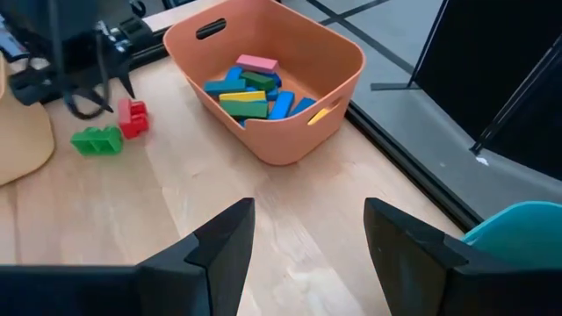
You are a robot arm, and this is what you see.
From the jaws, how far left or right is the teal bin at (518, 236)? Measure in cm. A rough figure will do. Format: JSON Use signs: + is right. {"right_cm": 20}
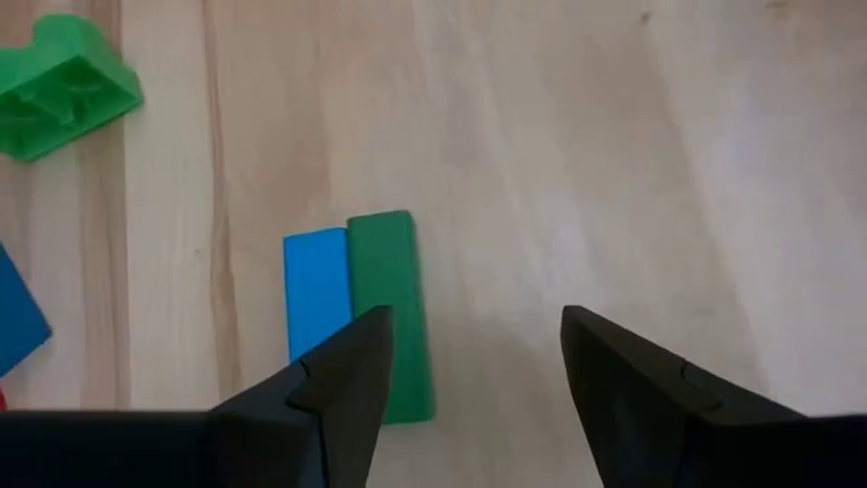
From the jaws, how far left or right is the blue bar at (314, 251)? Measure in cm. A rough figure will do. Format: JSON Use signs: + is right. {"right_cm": -6}
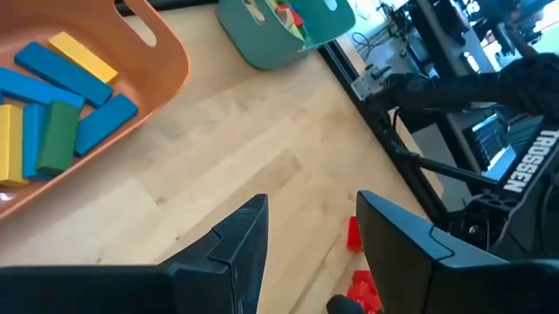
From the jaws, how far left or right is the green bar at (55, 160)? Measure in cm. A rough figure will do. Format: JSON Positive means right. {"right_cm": -23}
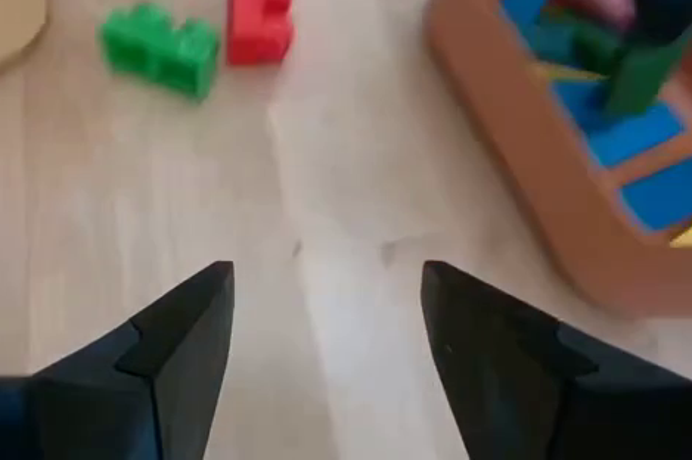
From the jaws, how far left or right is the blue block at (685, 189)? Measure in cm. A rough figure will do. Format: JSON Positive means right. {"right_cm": 23}
